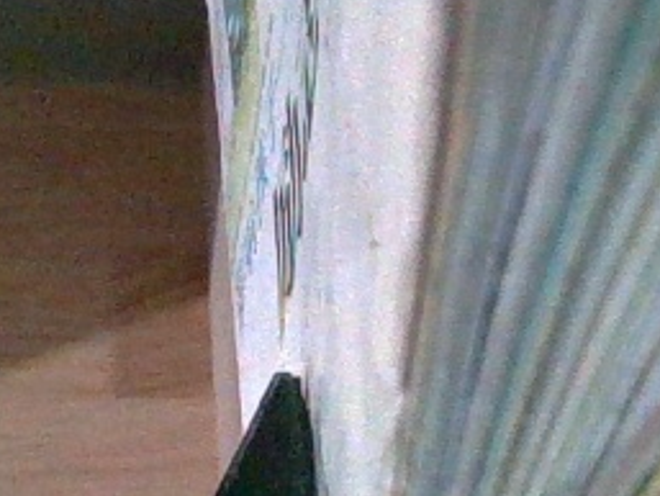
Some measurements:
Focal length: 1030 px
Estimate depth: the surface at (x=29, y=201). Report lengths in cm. 42.8 cm.
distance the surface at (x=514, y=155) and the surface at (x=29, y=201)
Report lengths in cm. 39.8 cm.
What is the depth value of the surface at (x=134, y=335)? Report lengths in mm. 383 mm.
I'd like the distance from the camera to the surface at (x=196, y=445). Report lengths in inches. 13.8 in.
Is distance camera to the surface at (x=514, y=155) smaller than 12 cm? Yes.
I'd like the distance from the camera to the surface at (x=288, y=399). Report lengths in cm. 9.3 cm.
